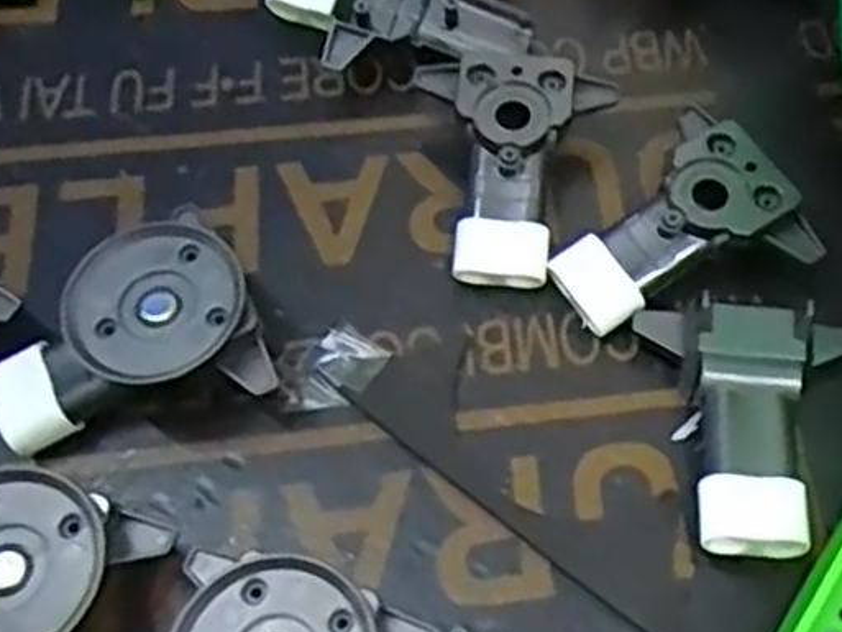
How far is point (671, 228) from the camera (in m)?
0.281
